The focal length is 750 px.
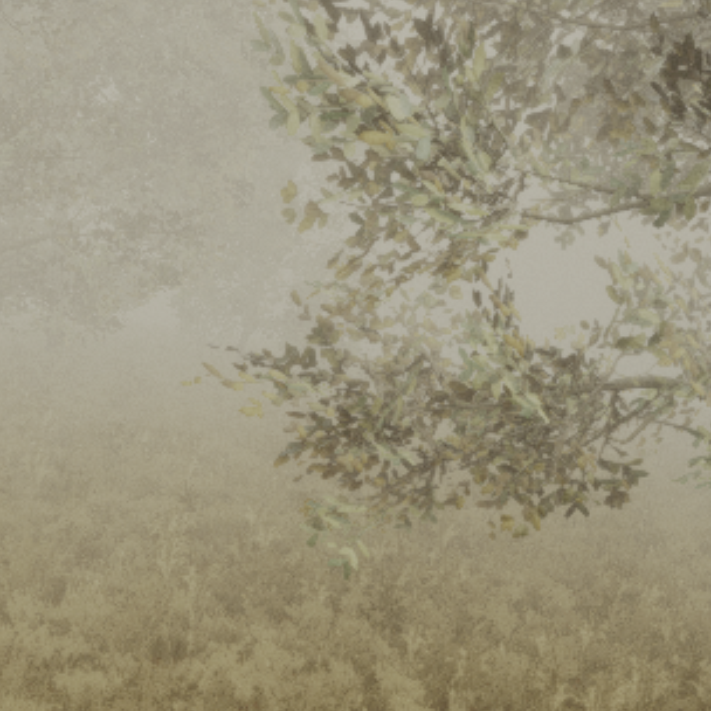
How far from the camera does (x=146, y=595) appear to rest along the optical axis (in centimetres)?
743

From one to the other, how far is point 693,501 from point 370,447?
1144cm

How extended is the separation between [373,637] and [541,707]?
6.88 ft

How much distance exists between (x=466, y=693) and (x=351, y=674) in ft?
3.62

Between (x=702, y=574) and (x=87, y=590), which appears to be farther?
(x=702, y=574)

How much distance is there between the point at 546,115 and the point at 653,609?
17.8 feet

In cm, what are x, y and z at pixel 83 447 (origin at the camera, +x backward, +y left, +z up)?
(-1267, 424, -159)

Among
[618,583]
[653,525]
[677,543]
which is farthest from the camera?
[653,525]

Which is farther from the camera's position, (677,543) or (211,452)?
(211,452)

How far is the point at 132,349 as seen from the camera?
27.1 meters

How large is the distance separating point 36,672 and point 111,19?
39.8 ft

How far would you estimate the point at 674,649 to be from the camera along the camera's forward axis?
7.93 m

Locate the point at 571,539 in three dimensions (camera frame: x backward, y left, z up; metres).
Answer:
(-12.27, -3.77, -3.22)

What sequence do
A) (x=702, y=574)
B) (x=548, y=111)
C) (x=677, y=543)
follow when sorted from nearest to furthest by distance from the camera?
(x=548, y=111) → (x=702, y=574) → (x=677, y=543)

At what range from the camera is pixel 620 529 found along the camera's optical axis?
11822mm

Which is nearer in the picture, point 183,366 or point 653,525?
point 653,525

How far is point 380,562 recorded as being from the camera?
380 inches

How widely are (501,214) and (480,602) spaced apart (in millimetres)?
5129

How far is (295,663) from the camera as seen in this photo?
6.75 m

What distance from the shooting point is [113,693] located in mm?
6044

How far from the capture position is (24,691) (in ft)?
19.3

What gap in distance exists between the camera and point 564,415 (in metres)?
6.21

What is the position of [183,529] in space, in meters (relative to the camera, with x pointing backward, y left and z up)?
(-9.75, 2.12, -2.28)
